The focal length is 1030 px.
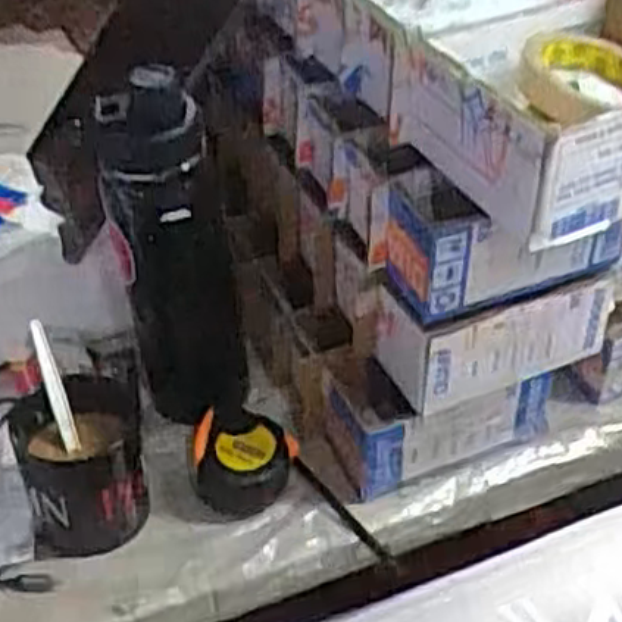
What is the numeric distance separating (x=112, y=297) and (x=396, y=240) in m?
0.250

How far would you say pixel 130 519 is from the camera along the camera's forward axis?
726 millimetres

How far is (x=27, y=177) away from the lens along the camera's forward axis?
85.8cm

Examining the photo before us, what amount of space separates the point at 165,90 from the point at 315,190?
0.148 meters

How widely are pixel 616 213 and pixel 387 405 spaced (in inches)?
10.39

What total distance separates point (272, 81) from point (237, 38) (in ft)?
0.135

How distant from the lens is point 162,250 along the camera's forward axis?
2.458 feet

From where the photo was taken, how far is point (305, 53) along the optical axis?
2.499 feet

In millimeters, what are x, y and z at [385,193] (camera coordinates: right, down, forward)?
(48, -74, 651)

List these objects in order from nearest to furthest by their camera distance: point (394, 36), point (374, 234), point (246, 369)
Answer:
point (394, 36) < point (374, 234) < point (246, 369)

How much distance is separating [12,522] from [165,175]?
10.71 inches

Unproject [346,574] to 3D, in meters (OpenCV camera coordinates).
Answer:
(0.025, 0.186, 0.724)

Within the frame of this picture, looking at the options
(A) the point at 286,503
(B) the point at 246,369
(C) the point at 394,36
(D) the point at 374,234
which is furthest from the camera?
(B) the point at 246,369

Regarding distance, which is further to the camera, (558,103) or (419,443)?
(419,443)

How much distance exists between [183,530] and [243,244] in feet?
0.762

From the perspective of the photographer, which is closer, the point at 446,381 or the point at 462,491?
the point at 446,381

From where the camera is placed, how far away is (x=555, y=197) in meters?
0.561

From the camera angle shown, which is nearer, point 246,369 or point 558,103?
point 558,103

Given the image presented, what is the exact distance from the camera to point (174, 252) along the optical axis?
0.749 meters

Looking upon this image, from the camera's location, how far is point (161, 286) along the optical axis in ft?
2.598

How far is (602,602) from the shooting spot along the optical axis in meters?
0.518

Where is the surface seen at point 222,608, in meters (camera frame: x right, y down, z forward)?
(-0.060, 0.204, 0.709)

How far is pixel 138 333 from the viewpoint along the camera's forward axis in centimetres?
84.6
